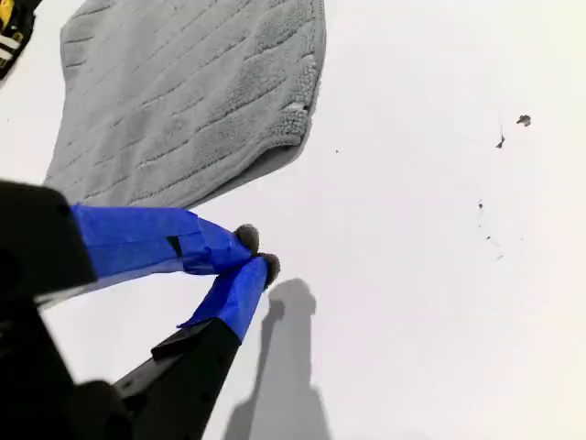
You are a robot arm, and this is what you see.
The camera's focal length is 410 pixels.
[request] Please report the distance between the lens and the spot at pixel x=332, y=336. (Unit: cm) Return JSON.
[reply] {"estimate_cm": 13.8}
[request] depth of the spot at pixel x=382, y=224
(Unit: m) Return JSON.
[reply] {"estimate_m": 0.139}
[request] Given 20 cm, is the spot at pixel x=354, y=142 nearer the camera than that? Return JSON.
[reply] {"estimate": true}
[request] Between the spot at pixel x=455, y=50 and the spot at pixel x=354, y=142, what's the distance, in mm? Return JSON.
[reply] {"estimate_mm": 46}
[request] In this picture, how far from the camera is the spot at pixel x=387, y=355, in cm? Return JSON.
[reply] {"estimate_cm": 12.4}
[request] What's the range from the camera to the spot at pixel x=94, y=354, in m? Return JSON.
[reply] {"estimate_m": 0.228}
